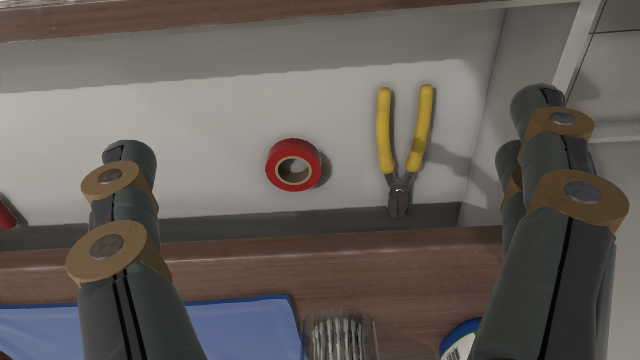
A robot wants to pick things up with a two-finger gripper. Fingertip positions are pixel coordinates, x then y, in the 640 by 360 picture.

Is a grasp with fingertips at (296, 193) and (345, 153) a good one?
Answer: No

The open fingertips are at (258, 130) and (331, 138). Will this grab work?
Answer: No

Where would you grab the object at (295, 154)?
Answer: [[257, 159], [330, 166]]

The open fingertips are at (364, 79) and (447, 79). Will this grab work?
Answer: No

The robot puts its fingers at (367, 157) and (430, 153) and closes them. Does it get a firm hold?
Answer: Yes

